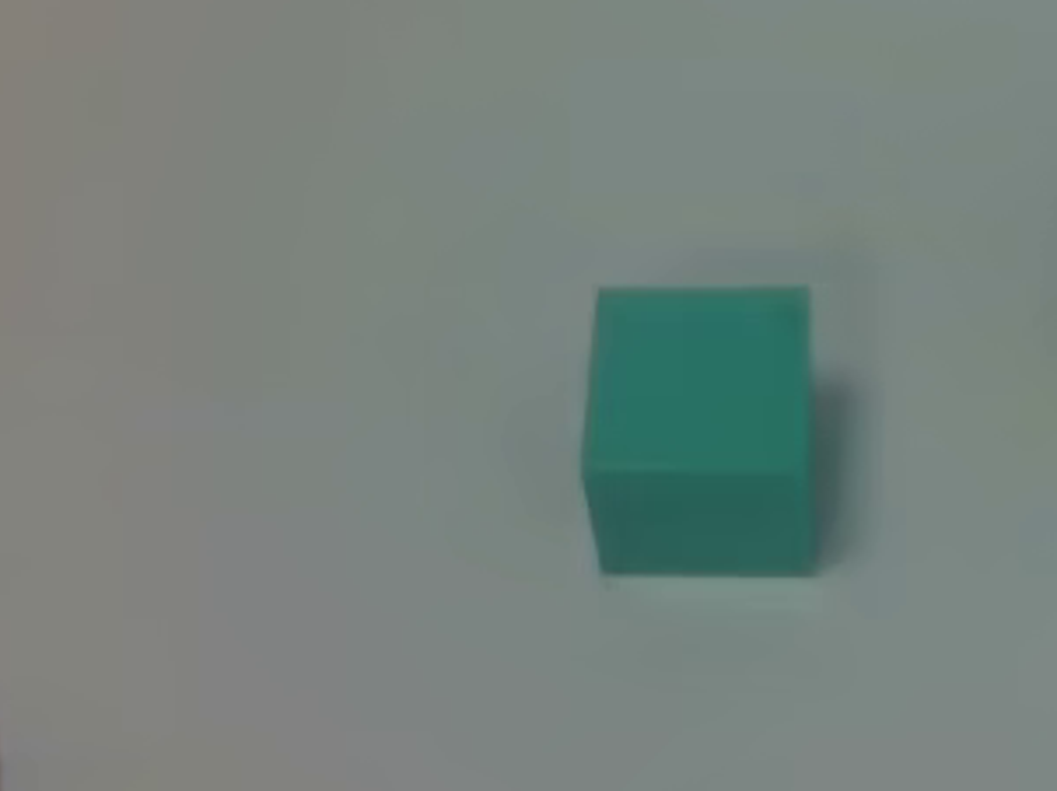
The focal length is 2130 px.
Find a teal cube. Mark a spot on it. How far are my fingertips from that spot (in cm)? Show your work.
Where the fingertips would meet: pixel (846, 761), depth ~ 12.0 cm
Teal cube: pixel (698, 411), depth ~ 38.0 cm
Ahead = object depth - fingertip depth = 38.0 - 12.0 = 26.0 cm
Right of the fingertips ~ -2.1 cm
Down from the fingertips ~ 0.2 cm
Total distance = sqrt(ahead**2 + right**2 + down**2) = sqrt(26.0**2 + (-2.1)**2 + 0.2**2) = 26.1 cm
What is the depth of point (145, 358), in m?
0.42
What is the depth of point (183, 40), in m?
0.48
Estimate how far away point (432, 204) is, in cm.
45.1
